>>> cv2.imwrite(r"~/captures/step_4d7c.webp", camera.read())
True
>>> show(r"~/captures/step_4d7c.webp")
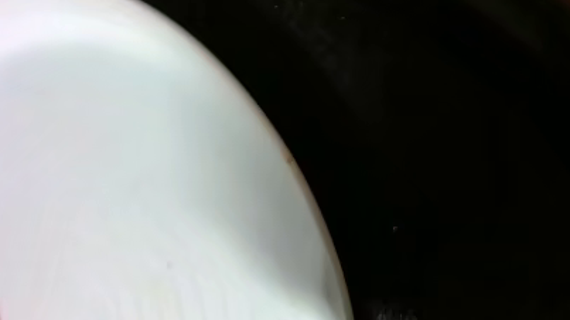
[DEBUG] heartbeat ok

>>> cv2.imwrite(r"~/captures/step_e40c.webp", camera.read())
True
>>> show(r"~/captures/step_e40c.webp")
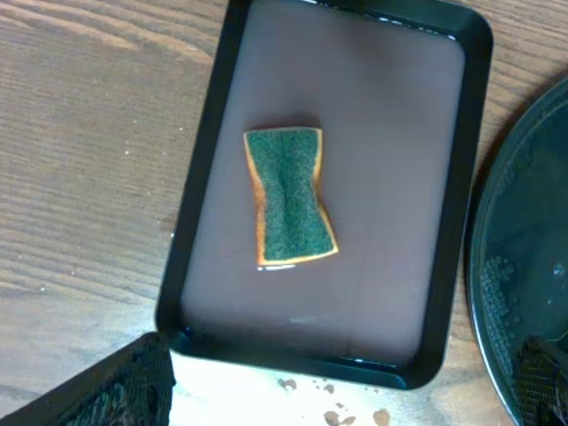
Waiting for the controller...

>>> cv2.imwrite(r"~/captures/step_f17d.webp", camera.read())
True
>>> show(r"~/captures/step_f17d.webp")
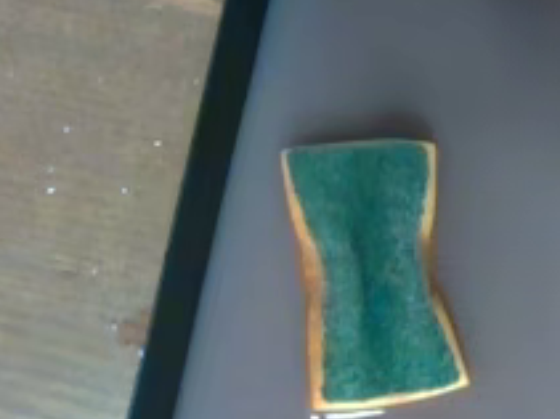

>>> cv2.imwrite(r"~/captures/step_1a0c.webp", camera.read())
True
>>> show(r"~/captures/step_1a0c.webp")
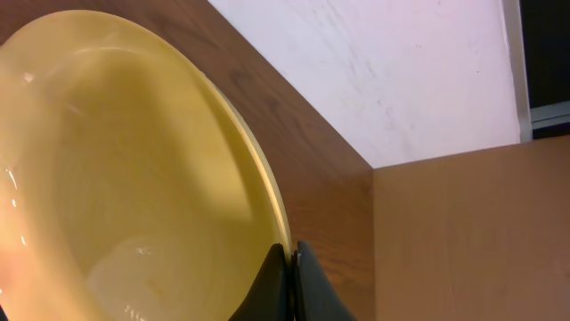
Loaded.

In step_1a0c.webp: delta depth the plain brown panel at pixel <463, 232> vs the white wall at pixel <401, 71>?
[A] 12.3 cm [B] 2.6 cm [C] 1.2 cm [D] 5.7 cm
[A]
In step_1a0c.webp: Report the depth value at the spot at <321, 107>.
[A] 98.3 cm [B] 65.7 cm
[B]
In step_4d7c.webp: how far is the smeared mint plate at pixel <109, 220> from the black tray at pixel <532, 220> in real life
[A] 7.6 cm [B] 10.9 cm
[B]
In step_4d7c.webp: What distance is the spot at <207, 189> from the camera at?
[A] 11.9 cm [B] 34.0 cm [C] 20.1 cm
[A]
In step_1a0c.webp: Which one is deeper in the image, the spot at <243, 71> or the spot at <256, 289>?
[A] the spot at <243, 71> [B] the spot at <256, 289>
[A]
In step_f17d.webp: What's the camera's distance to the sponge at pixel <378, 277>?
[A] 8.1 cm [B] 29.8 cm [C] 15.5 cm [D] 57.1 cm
[B]
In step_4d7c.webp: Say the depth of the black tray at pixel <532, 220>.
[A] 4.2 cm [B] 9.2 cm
[B]
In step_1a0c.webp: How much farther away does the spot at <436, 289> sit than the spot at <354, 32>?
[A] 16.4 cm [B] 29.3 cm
[A]
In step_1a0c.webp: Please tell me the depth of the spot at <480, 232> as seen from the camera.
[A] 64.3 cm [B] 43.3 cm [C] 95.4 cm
[A]
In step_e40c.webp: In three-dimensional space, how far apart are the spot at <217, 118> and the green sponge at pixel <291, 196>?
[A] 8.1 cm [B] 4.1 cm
[A]
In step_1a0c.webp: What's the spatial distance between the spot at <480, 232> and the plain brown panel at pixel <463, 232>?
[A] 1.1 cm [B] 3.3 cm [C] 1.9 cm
[B]
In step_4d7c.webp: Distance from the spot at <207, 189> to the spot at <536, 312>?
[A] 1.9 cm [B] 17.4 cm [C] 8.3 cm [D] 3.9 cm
[C]
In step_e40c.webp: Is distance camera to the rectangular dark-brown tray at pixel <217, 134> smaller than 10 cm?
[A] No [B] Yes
[A]
